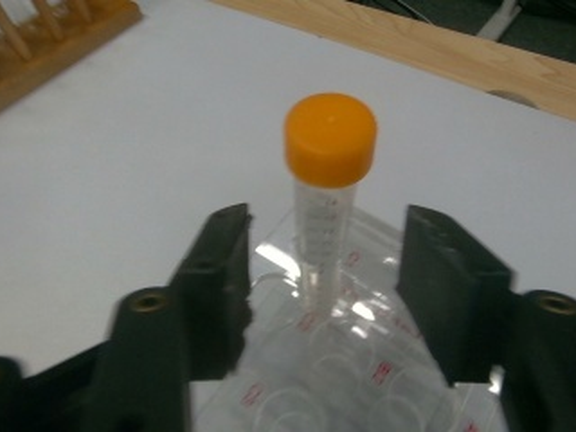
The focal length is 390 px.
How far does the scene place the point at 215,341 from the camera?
0.08 metres

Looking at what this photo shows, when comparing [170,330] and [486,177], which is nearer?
[170,330]

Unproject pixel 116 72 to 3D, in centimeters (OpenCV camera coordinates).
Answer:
(-13.5, -11.2, 30.6)

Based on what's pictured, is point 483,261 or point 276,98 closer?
point 483,261

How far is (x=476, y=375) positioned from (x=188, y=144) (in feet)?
0.72

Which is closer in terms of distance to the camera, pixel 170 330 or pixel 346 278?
pixel 170 330

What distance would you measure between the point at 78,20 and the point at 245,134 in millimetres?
191

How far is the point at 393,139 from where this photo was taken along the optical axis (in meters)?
0.25

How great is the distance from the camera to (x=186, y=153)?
0.25 metres

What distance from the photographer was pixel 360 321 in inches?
7.04

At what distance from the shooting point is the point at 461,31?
4.616 feet

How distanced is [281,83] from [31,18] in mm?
222

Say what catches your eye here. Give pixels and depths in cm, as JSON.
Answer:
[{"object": "orange-capped tube", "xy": [324, 191], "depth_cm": 9.0}]

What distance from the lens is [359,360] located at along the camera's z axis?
0.554 feet

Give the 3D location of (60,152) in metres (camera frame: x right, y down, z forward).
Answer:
(-0.151, -0.042, 0.258)

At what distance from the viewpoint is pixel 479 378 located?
0.08 meters

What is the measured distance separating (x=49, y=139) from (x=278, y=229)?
17.6cm

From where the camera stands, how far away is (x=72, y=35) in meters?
0.31
